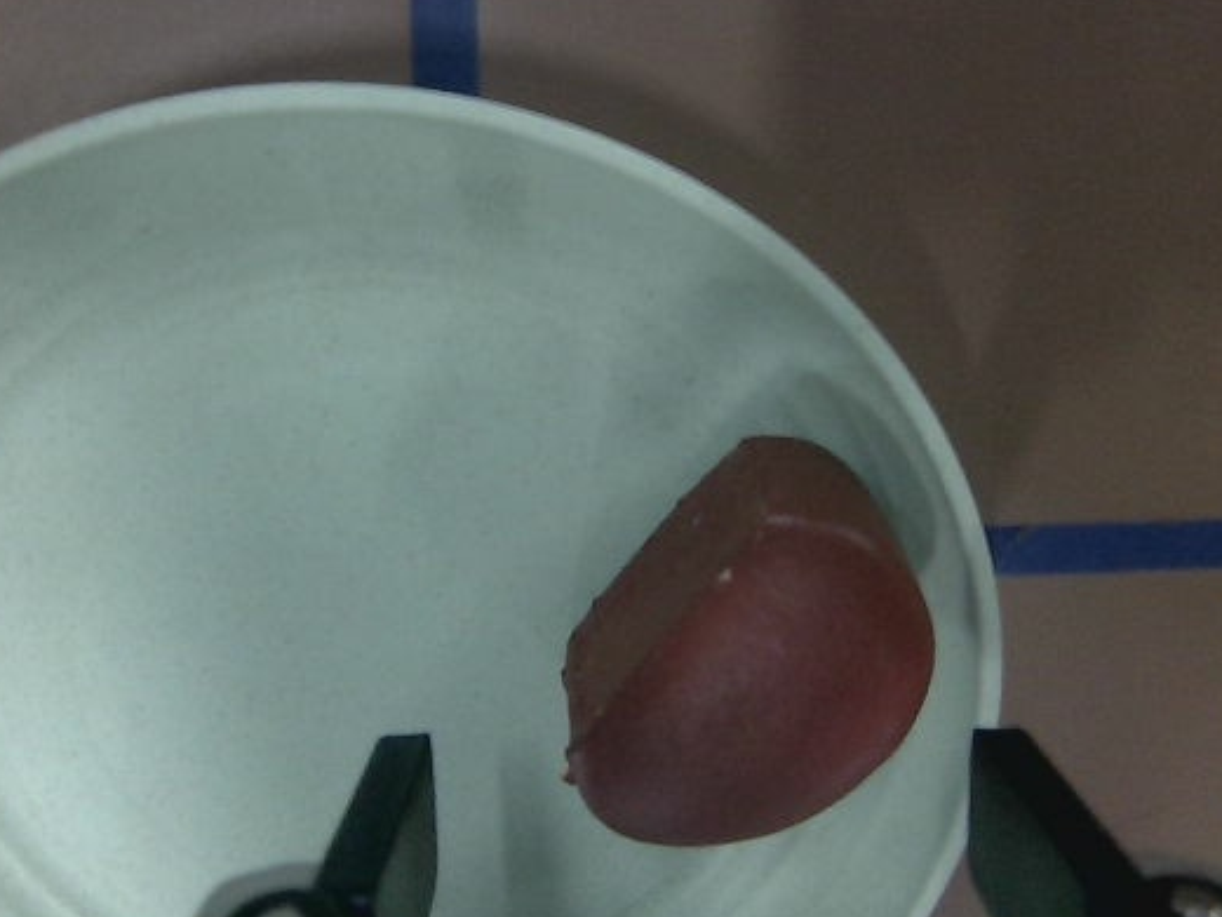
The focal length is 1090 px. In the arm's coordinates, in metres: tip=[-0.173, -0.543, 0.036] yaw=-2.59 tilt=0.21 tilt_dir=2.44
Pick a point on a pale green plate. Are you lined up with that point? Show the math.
Pale green plate: pixel (280, 403)
Going straight down, the gripper lands at: (696, 775)
Offset right in the image: about -0.063 m
Offset up in the image: about 0.048 m
Image right, in the arm's axes = (cos(yaw), sin(yaw)) = (cos(-2.59), sin(-2.59)) = (-0.852, -0.524)
Image up, in the arm's axes = (-sin(yaw), cos(yaw)) = (0.524, -0.852)
Move = offset right * image right + offset up * image up = -0.063 * (-0.852, -0.524) + 0.048 * (0.524, -0.852) = (0.079, -0.008) m
Target = tip + move = (-0.173, -0.543) + (0.079, -0.008) = (-0.094, -0.551) m
Length of the move = sqrt(0.079^2 + (-0.008)^2) = 0.079 m
Lined up (within 0.02 m)? 0.079 >= 0.02, so no
